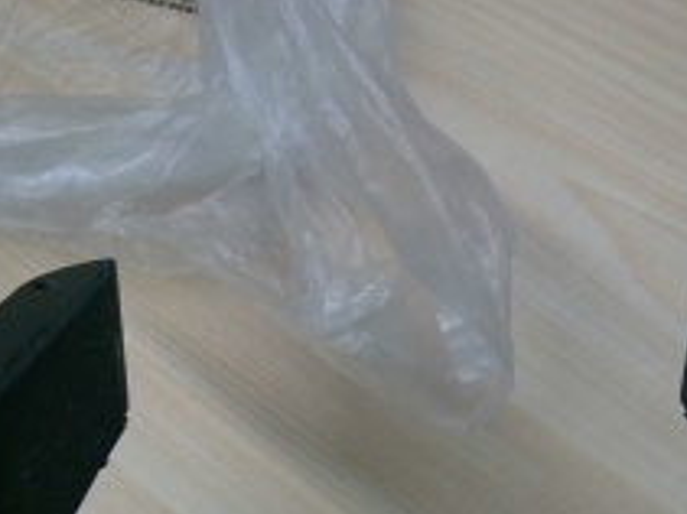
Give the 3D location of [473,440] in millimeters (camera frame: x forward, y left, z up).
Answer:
(199, -37, -52)

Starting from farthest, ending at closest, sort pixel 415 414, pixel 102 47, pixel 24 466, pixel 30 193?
pixel 102 47 → pixel 30 193 → pixel 415 414 → pixel 24 466

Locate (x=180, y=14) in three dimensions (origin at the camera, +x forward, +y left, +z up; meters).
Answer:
(0.252, 0.058, 0.087)

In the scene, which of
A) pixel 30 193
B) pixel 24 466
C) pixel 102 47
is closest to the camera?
pixel 24 466

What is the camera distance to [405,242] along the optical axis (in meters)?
0.216

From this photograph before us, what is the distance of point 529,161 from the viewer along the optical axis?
22.7 centimetres

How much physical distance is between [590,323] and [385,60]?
0.108 metres

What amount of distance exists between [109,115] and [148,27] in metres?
0.040

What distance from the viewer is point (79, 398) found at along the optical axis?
8.4cm

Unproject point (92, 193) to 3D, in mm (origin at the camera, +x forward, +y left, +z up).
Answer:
(221, 79, 20)

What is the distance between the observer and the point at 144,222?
0.220 meters

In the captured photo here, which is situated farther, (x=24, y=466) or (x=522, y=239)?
(x=522, y=239)

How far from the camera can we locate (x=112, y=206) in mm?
221

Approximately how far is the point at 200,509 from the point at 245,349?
4.6 centimetres

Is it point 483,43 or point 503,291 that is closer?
point 503,291

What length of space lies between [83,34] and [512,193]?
16.0 centimetres

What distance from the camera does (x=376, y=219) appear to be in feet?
0.717

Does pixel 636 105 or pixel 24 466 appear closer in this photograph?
pixel 24 466

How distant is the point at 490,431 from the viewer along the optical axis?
0.654 feet

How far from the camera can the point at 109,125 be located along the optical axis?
230 mm

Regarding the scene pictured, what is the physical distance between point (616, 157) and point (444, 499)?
120mm

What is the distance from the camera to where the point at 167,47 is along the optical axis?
0.811ft

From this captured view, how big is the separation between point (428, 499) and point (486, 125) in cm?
11.9
